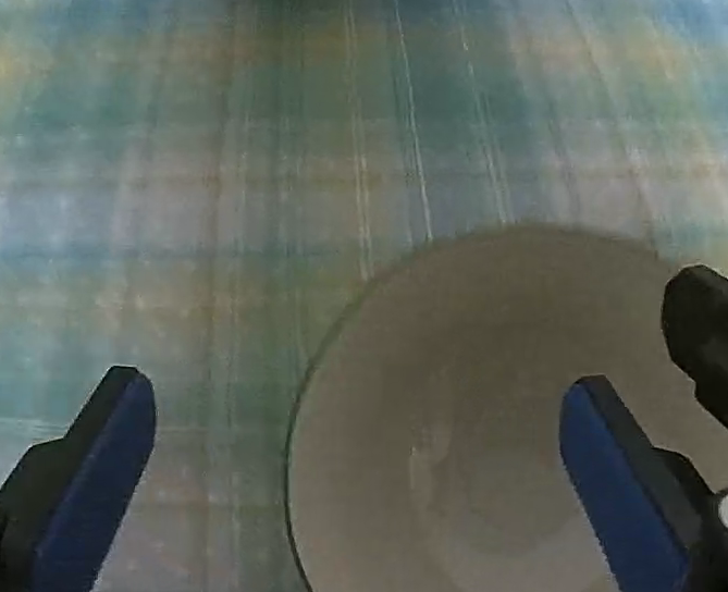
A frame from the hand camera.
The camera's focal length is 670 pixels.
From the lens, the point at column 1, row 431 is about 0.211 m away.
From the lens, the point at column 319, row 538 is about 0.140 m away.
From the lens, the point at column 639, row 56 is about 0.305 m away.
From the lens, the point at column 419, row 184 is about 0.264 m away.
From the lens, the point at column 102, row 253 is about 0.244 m away.
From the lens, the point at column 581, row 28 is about 0.311 m away.
